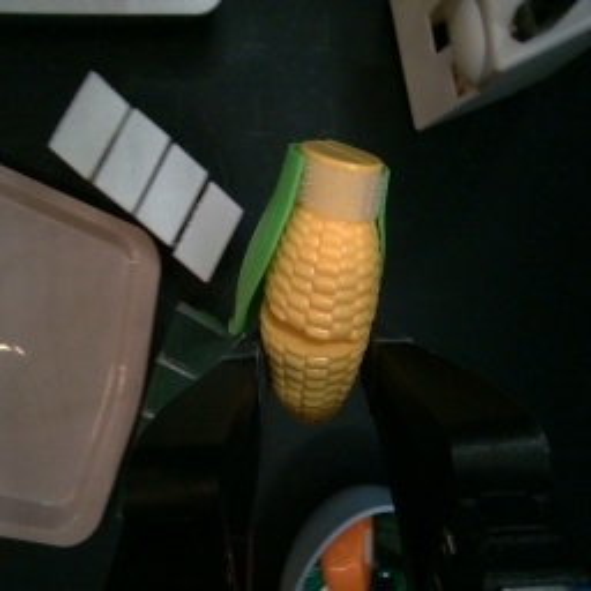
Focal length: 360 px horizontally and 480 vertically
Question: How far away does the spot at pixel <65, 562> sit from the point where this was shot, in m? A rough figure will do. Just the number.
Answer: 0.20

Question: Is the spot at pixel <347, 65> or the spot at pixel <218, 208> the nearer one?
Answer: spot at pixel <218, 208>

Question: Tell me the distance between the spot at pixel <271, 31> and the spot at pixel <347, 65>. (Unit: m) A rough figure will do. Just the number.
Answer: 0.05

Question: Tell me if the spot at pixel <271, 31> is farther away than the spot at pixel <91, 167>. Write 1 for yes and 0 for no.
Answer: 1

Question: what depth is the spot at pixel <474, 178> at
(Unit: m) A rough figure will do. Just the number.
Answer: 0.24

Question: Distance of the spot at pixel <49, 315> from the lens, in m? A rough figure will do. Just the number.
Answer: 0.19

